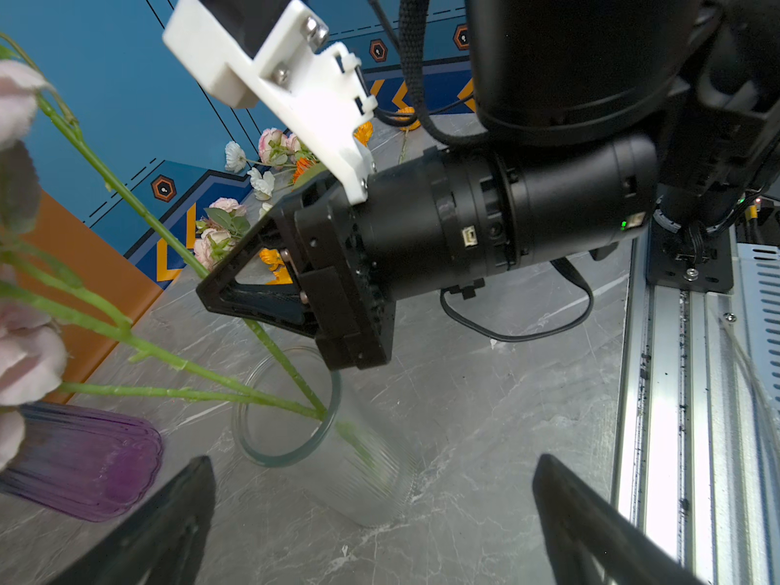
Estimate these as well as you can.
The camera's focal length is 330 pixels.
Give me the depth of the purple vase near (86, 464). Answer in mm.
The purple vase near (86, 464) sits about 347 millimeters away.
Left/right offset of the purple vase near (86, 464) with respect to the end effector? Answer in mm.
Probably 303 millimeters left.
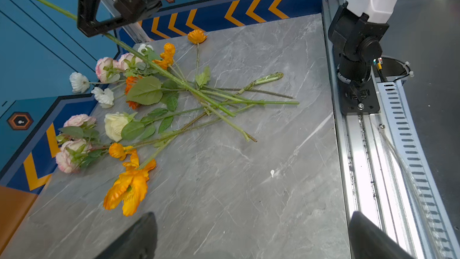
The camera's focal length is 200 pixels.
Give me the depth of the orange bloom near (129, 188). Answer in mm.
The orange bloom near (129, 188) sits about 301 millimeters away.
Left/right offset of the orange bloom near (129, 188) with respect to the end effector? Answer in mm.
Probably 185 millimeters left.
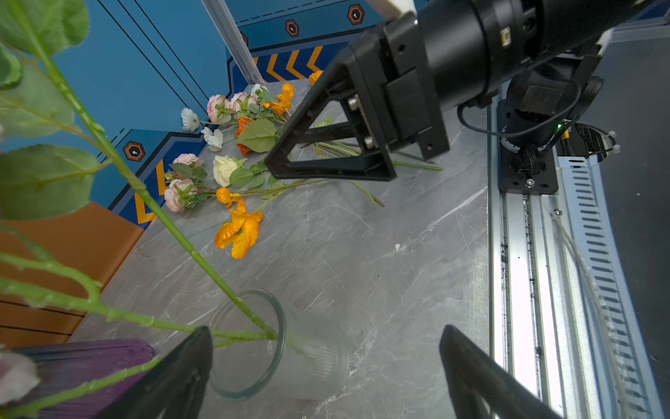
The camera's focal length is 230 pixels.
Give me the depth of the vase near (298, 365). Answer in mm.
The vase near (298, 365) sits about 184 millimeters away.
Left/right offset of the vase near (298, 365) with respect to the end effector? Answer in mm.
Probably 20 millimeters left.
